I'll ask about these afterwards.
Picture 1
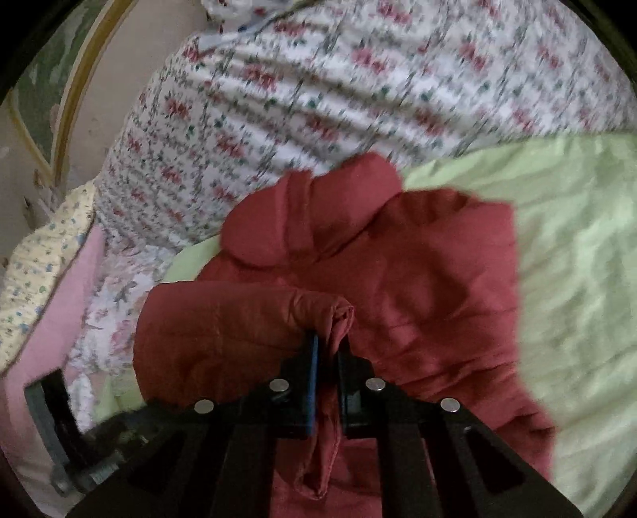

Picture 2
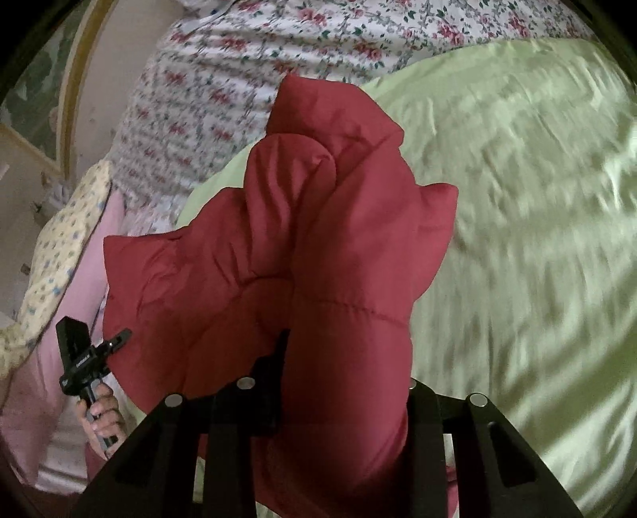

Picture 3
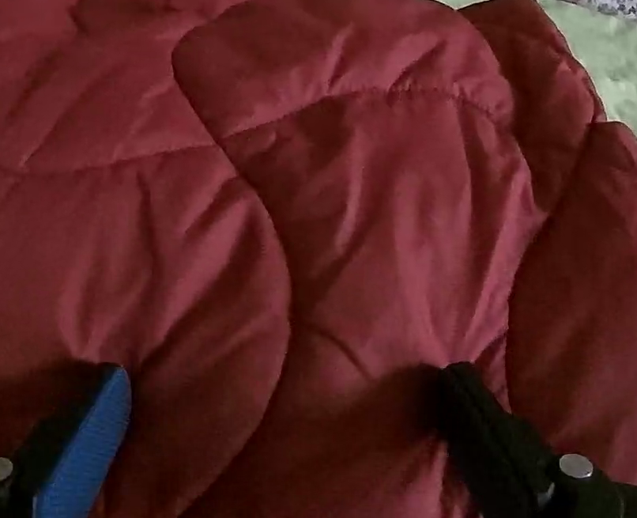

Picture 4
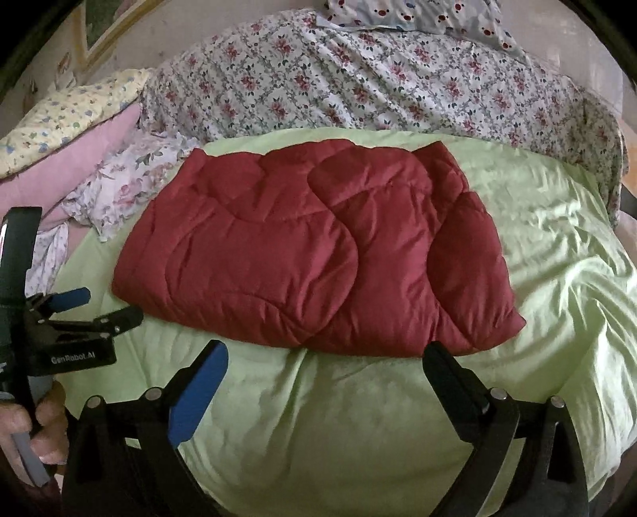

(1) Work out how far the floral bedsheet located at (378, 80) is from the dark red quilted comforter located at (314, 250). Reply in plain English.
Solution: Around 51.4cm.
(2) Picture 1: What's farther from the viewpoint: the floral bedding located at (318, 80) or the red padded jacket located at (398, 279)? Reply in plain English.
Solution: The floral bedding sits farther back.
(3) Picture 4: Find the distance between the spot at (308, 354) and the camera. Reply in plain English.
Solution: Around 24.2cm.
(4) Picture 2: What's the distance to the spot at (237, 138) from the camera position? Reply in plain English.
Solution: Roughly 45.6cm.
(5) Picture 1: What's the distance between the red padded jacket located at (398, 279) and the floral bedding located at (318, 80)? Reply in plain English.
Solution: Around 25.6cm.
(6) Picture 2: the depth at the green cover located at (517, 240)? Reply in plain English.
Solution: It's 13.8cm away.
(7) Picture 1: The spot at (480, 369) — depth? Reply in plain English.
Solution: Its depth is about 13.2cm.
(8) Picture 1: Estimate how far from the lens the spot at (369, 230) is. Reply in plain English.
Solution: It's 26.1cm away.
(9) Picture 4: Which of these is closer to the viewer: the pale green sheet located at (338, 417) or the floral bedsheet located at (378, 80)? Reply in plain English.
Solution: The pale green sheet, it seems.
